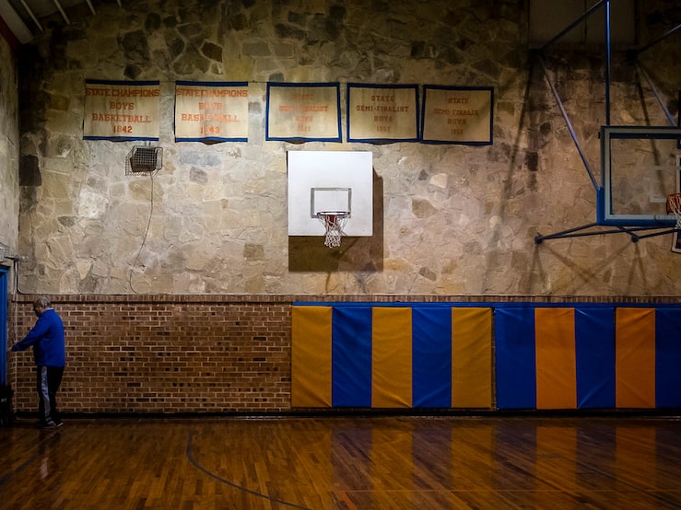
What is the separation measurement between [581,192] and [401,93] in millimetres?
2806

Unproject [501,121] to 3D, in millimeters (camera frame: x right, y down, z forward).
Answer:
(2200, -1817, 10594)

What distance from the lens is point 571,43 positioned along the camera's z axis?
1080cm

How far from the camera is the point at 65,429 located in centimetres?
886

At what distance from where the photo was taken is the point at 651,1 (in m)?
10.9

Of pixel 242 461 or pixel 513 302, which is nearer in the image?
pixel 242 461

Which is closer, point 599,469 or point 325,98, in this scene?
point 599,469

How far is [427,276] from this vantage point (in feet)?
33.8

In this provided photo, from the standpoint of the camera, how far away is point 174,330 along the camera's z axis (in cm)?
988

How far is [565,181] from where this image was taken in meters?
10.6

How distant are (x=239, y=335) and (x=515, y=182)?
4233 mm

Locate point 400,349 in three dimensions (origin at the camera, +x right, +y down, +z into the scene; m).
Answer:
(0.78, 1.24, 10.14)

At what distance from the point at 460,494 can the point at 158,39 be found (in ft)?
23.9

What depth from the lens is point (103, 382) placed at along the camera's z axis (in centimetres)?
976

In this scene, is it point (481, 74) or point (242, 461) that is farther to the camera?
point (481, 74)

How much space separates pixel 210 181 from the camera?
10103mm

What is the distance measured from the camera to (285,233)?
33.2 ft

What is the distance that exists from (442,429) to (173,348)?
3.52m

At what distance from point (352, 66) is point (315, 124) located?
3.09ft

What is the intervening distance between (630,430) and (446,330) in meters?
2.51

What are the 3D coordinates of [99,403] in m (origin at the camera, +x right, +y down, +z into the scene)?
(-3.04, 1.88, 9.73)
